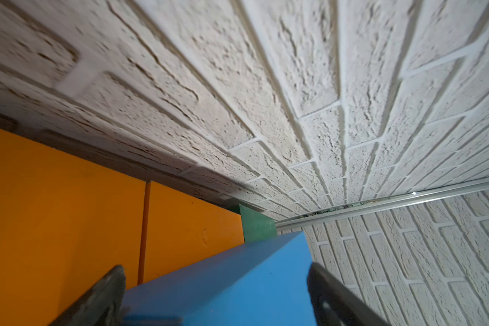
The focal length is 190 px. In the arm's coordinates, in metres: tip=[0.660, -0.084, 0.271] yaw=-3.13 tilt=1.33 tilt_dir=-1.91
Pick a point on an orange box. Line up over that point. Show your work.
Orange box: pixel (191, 230)
Where the gripper would land: (90, 290)
Error right in the picture ≈ 0.110 m
Error up in the picture ≈ 0.079 m
Picture right, in the arm's axes = (cos(yaw), sin(yaw)) = (cos(-3.13), sin(-3.13)) = (-1.000, -0.012)
Picture up, in the arm's axes = (-sin(yaw), cos(yaw)) = (0.012, -1.000)
Move = error right · picture right + error up · picture up = 0.110 · (-1.000, -0.012) + 0.079 · (0.012, -1.000) = (-0.109, -0.080) m
Goal = tip + move = (0.660, -0.084) + (-0.109, -0.080) = (0.551, -0.164) m
Length of the move = √((-0.109)² + (-0.080)²) = 0.135 m
Lined up before the move (within 0.02 m)? 0.135 ≥ 0.02, so no
